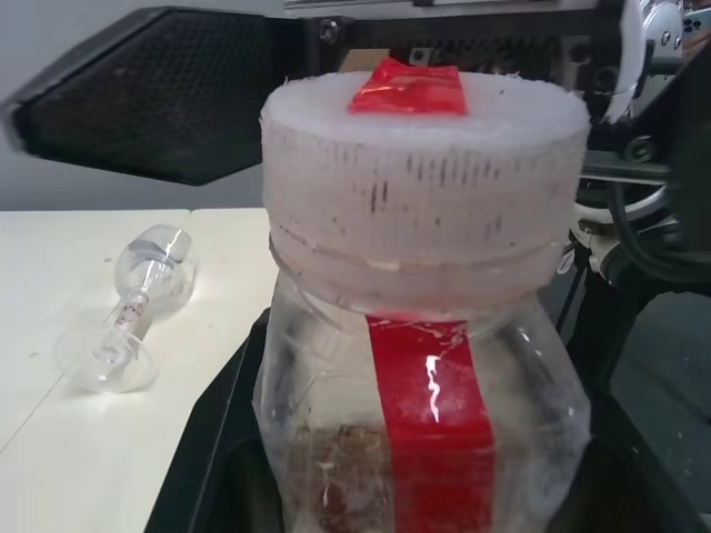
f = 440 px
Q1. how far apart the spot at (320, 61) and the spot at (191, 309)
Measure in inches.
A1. Best guess: 14.6 in.

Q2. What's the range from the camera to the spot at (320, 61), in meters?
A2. It's about 0.101 m away.

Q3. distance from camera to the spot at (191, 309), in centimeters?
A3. 42.7 cm.

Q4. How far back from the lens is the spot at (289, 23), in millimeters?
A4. Looks like 94 mm.

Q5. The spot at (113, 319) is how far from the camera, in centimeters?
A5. Around 39.0 cm.

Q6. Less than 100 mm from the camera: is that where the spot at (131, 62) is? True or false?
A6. True.

